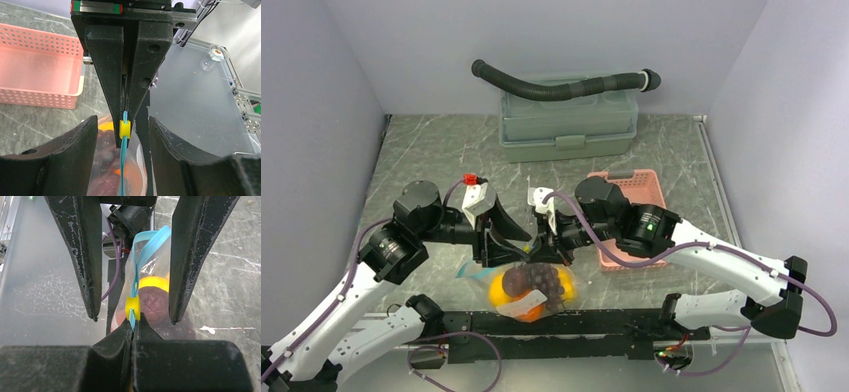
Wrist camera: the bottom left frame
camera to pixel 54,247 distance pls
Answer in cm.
57.6
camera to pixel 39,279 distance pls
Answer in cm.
55.7
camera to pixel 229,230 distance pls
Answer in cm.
43.0
